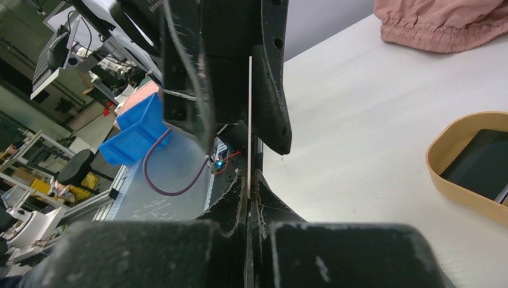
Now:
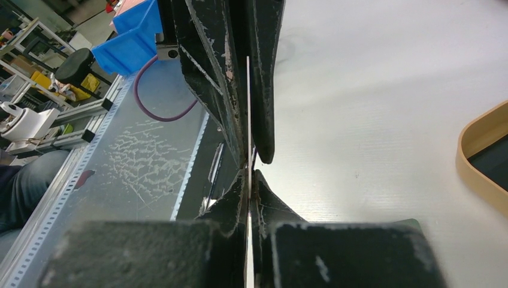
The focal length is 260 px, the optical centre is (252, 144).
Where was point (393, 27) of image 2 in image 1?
[354, 85]
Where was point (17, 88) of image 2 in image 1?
[16, 199]
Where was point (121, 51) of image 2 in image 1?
[126, 143]
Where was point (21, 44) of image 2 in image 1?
[23, 156]
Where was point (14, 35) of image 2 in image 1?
[17, 149]
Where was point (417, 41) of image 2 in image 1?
[376, 92]
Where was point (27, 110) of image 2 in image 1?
[35, 212]
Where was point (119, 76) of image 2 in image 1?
[123, 166]
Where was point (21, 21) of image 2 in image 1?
[25, 136]
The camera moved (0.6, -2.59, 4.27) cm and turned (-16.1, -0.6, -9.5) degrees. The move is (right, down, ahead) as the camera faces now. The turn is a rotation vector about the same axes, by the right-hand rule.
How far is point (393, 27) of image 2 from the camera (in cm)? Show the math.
Match in image 1: (354, 85)
Lens distortion: small
Corrected for the turn = (354, 85) rotated by (16.1, 0.6, 9.5) degrees = (384, 21)
Parallax in x = 384 - 393 = -9 px, too small to triangulate
Depth ≈ 40.6 cm
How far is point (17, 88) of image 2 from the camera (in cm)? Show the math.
Match in image 1: (16, 199)
Lens distortion: small
Corrected for the turn = (16, 199) rotated by (16.1, 0.6, 9.5) degrees = (21, 86)
Parallax in x = 21 - 17 = 4 px, too small to triangulate
Depth ≈ 303.0 cm
